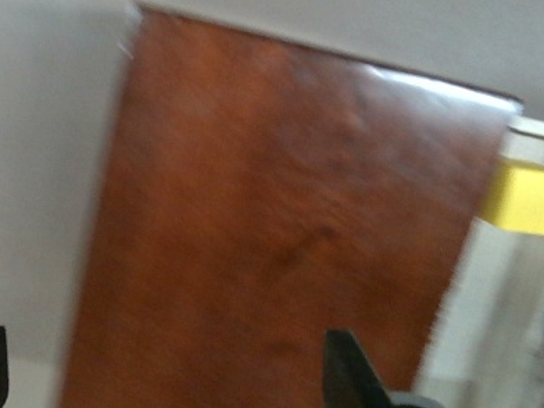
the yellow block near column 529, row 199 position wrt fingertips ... right: 10.3 inches, up: 0.2 inches and forward: 9.6 inches
